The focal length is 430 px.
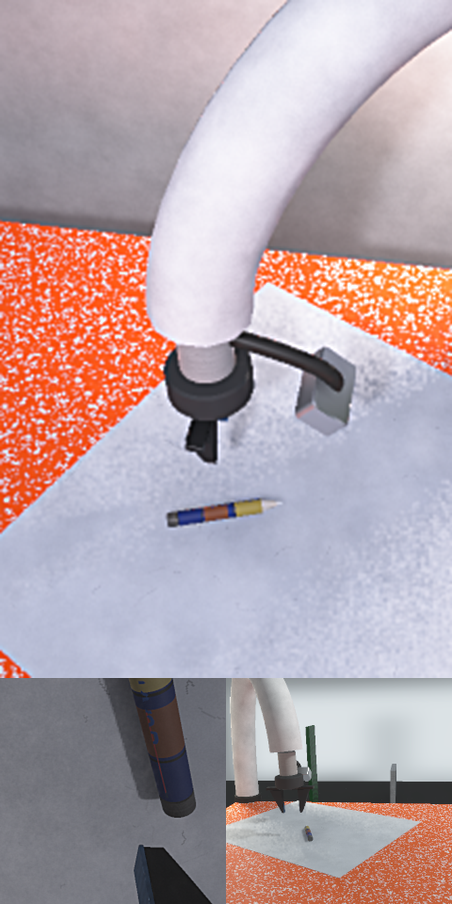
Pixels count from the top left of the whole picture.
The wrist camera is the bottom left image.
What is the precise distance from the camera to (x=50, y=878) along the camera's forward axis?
0.207 metres

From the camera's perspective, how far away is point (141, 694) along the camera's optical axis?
0.435ft

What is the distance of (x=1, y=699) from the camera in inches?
5.49

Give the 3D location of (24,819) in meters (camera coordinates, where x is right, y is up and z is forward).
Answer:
(-0.037, -0.012, 0.178)

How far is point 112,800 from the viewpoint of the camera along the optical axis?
17.7cm

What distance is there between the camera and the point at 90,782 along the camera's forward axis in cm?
16.9

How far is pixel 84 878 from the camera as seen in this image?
0.210 metres

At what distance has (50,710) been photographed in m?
0.145

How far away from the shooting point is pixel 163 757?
14.9 cm

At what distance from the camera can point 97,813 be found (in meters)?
0.181
